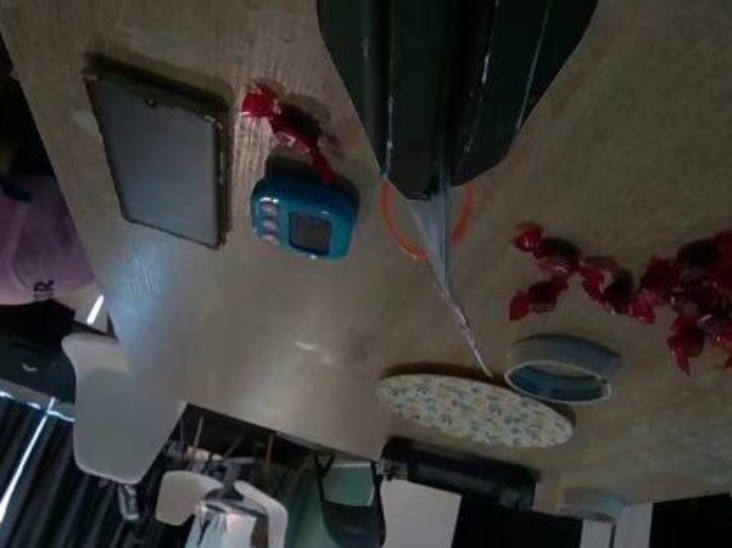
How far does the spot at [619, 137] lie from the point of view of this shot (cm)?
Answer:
Looks like 29.6 centimetres.
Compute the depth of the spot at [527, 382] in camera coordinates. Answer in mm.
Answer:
It's roughly 560 millimetres from the lens.
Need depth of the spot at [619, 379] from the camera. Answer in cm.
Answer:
53.6 centimetres from the camera.
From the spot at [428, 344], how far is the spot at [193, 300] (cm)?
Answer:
Approximately 21.3 centimetres.
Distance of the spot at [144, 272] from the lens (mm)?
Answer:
I'd estimate 592 millimetres.
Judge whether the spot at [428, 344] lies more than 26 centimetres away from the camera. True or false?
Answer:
True.
